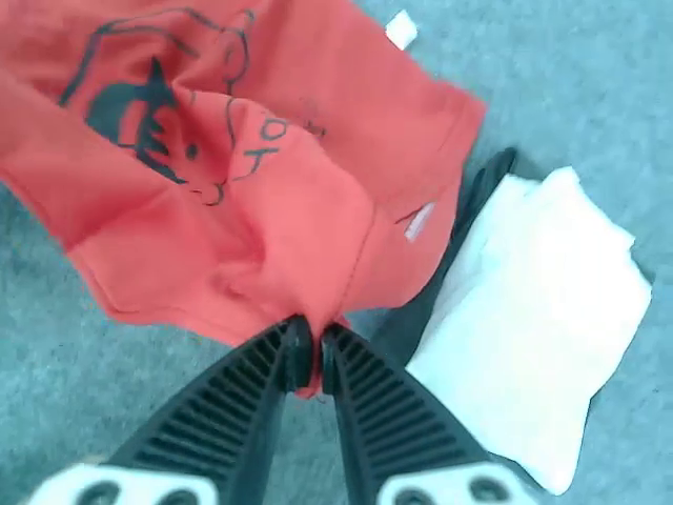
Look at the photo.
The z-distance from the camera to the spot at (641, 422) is 344 millimeters.
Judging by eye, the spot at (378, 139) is 274 millimeters from the camera.
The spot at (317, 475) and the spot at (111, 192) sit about 211 millimeters from each other.
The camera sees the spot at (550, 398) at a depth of 275 millimeters.
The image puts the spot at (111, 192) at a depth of 159 millimeters.
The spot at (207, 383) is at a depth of 101 millimeters.
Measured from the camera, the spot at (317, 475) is 289 millimeters away.
